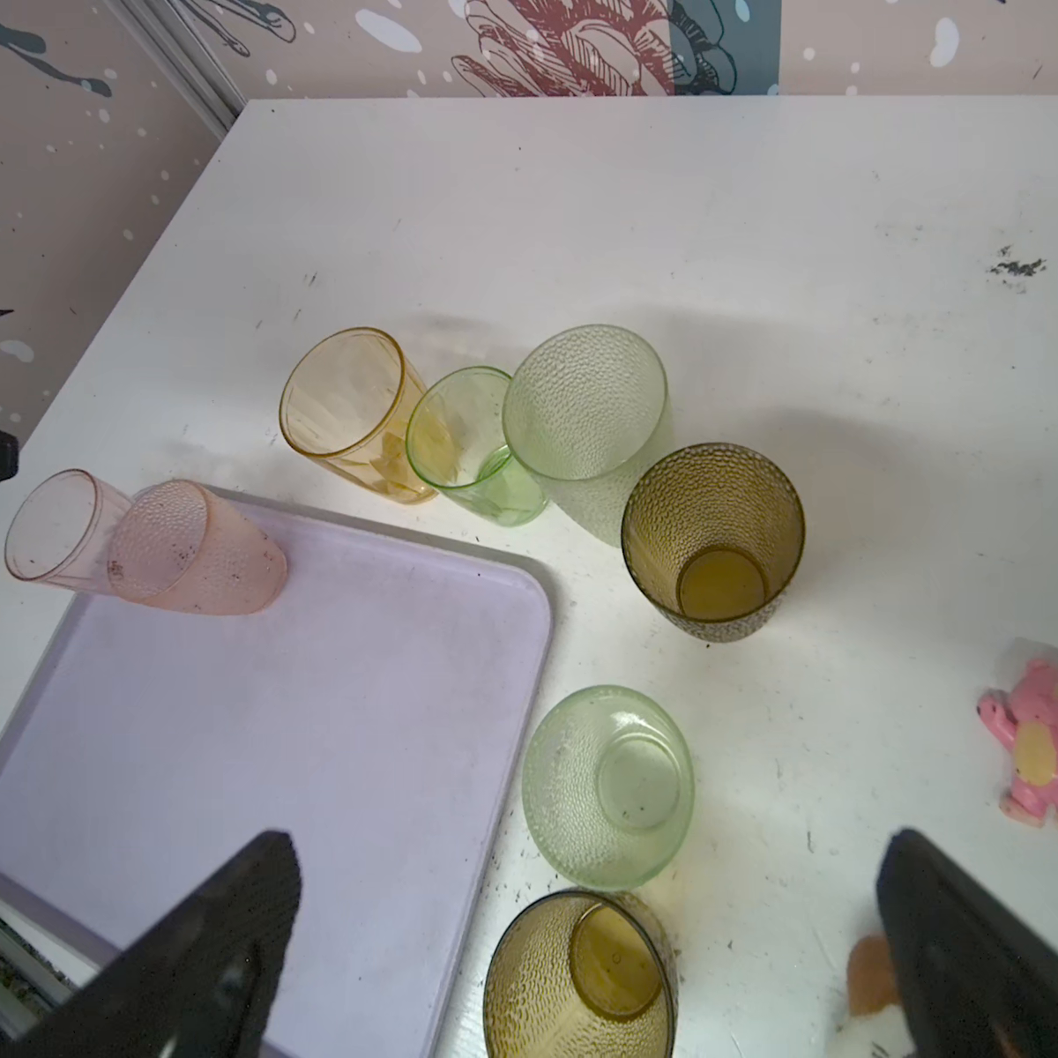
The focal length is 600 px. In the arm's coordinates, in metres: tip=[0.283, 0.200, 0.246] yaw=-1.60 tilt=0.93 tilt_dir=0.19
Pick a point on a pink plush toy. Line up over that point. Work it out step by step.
Pink plush toy: at (1035, 718)
Going straight down, the gripper lands at: (716, 825)
Gap right in the image ≈ 0.143 m
Gap up in the image ≈ 0.039 m
Image right, in the arm's axes = (cos(yaw), sin(yaw)) = (cos(-1.60), sin(-1.60)) = (-0.029, -1.000)
Image up, in the arm's axes = (-sin(yaw), cos(yaw)) = (1.000, -0.029)
Move = gap right × image right + gap up × image up = 0.143 × (-0.029, -1.000) + 0.039 × (1.000, -0.029) = (0.035, -0.144) m
Goal = tip + move = (0.283, 0.200) + (0.035, -0.144) = (0.318, 0.056) m
Length of the move = √(0.035² + (-0.144)²) = 0.148 m
Lined up already (within 0.02 m)? 0.148 ≥ 0.02, so no
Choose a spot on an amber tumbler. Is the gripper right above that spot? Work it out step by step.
Amber tumbler: at (711, 526)
Going straight down, the gripper lands at: (716, 825)
Gap right in the image ≈ 0.013 m
Gap up in the image ≈ 0.140 m
Image right, in the arm's axes = (cos(yaw), sin(yaw)) = (cos(-1.60), sin(-1.60)) = (-0.029, -1.000)
Image up, in the arm's axes = (-sin(yaw), cos(yaw)) = (1.000, -0.029)
Move = gap right × image right + gap up × image up = 0.013 × (-0.029, -1.000) + 0.140 × (1.000, -0.029) = (0.140, -0.017) m
Goal = tip + move = (0.283, 0.200) + (0.140, -0.017) = (0.423, 0.183) m
Length of the move = √(0.140² + (-0.017)²) = 0.141 m
Lined up (within 0.02 m)? 0.141 ≥ 0.02, so no
